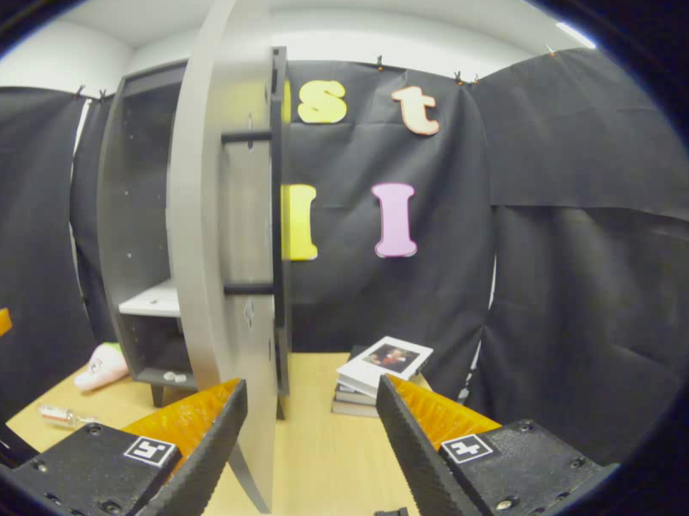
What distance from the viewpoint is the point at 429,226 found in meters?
0.98

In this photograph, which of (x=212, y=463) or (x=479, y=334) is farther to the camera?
(x=479, y=334)

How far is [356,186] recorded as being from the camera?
0.95 metres

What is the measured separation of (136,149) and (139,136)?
0.116 ft

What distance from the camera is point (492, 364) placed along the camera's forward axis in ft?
3.15

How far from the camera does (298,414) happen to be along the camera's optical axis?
0.55m

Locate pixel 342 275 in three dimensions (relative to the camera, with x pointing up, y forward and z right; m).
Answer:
(-0.065, 0.954, -0.006)

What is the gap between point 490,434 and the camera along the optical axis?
0.07 m

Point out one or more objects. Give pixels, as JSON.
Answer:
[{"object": "bottle", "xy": [68, 415]}]

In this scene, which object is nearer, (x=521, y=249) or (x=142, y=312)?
(x=142, y=312)

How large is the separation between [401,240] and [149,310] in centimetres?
80.1

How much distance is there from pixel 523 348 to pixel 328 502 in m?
0.89

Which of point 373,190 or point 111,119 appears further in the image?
point 373,190

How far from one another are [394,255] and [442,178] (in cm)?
37.7

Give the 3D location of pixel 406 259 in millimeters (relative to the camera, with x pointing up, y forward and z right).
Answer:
(1, 979, 220)

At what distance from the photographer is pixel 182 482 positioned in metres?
0.04

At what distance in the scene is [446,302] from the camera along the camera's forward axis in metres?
1.01

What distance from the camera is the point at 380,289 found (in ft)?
3.21
